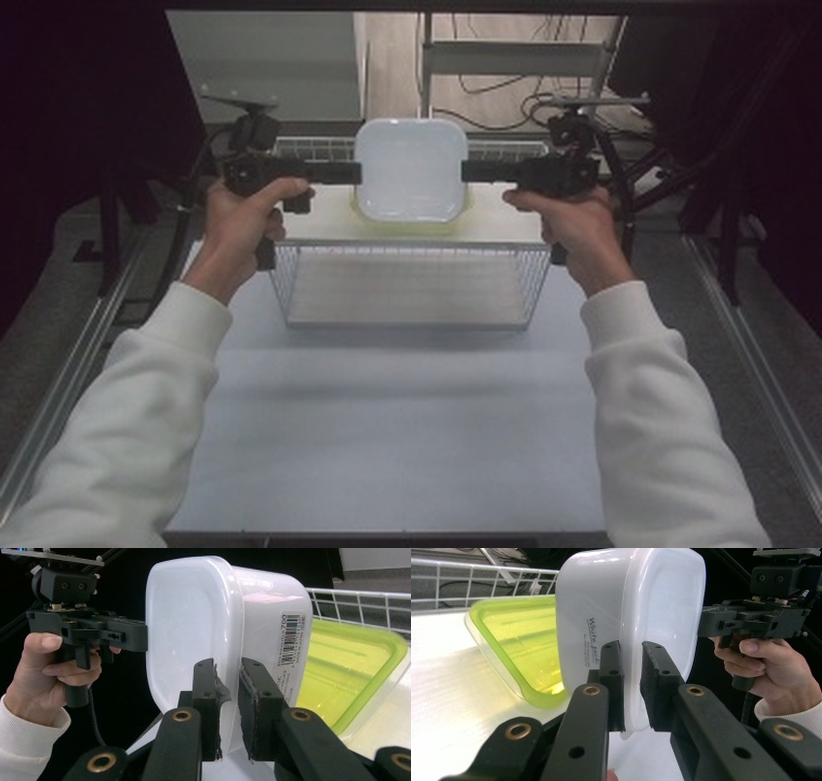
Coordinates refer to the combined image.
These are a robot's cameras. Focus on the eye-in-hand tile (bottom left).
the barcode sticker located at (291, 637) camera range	14 cm
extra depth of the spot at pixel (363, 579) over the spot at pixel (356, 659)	144 cm
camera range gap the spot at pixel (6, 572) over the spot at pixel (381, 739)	71 cm
